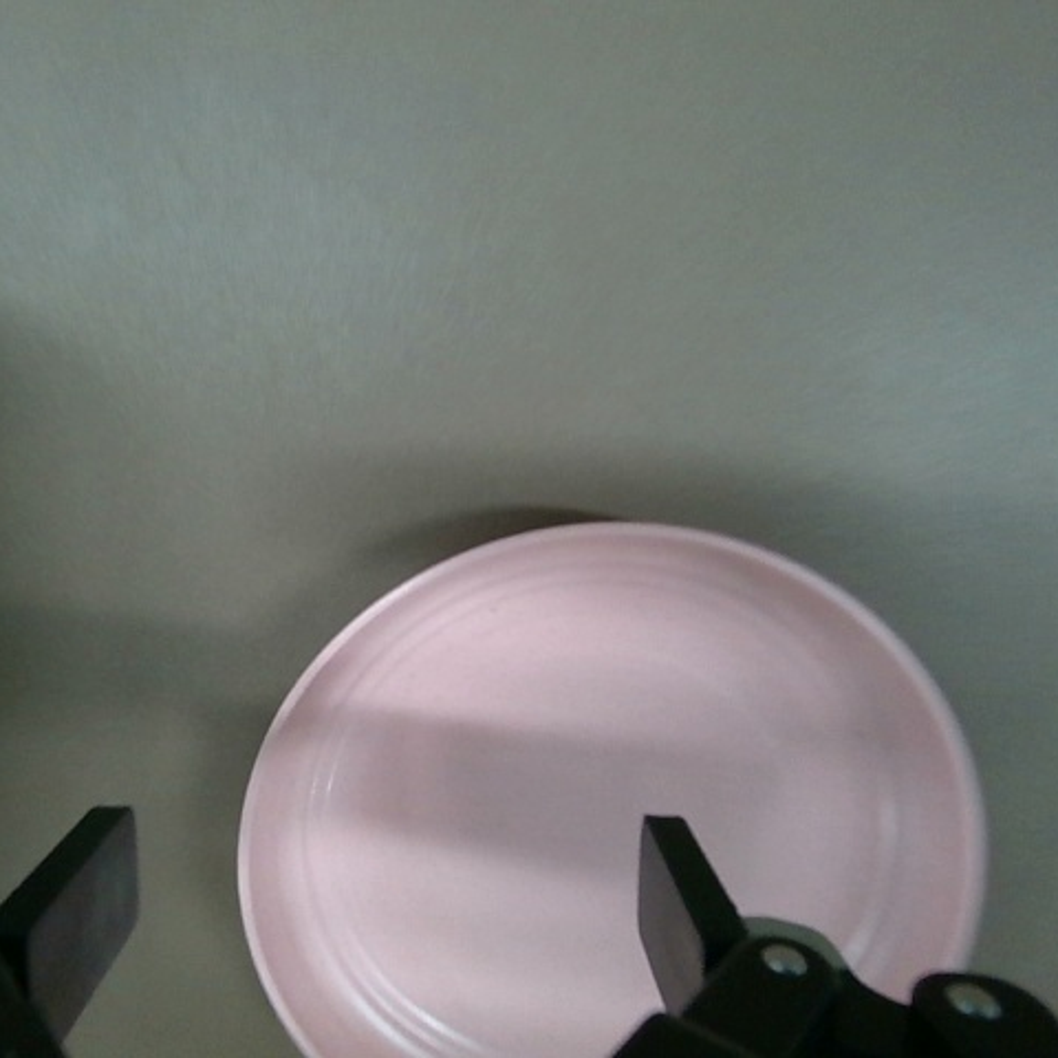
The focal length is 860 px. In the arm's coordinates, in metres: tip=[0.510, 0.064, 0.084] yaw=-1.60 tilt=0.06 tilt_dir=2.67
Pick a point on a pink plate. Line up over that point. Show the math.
Pink plate: pixel (571, 682)
Where the gripper would land: (414, 717)
Gap right in the image ≈ 0.044 m
Gap up in the image ≈ 0.010 m
Image right, in the arm's axes = (cos(yaw), sin(yaw)) = (cos(-1.60), sin(-1.60)) = (-0.029, -1.000)
Image up, in the arm's axes = (-sin(yaw), cos(yaw)) = (1.000, -0.029)
Move = gap right · image right + gap up · image up = 0.044 · (-0.029, -1.000) + 0.010 · (1.000, -0.029) = (0.009, -0.044) m
New position = tip + move = (0.510, 0.064) + (0.009, -0.044) = (0.519, 0.020) m
Length of the move = √(0.009² + (-0.044)²) = 0.045 m
Lined up to begin with (within 0.02 m)? 0.045 ≥ 0.02, so no
